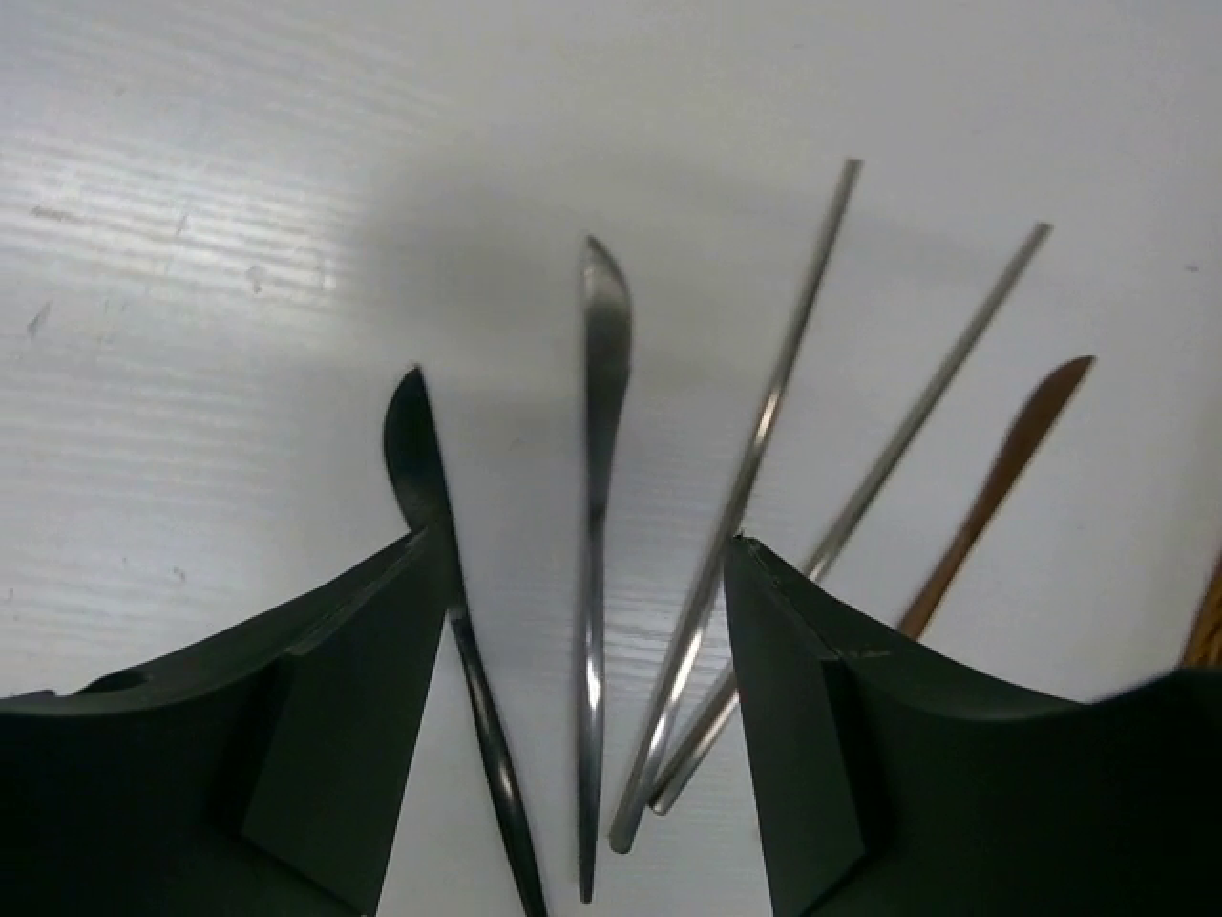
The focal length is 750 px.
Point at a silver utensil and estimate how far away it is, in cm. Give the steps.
Position in the image: (690, 631)
Edges: (615, 851), (846, 162)
Size in the image = sqrt((846 - 615)^2 + (851 - 162)^2) = 727 px
Physical size: about 23.3 cm
Distance from the camera = focal length * physical size / size in the image = 750 * 23.3 / 727 = 24.0 cm
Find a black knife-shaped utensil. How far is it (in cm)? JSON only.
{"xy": [409, 438], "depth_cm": 20.4}
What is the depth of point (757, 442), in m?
0.232
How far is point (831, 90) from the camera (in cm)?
21.3
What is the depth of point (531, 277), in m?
0.203
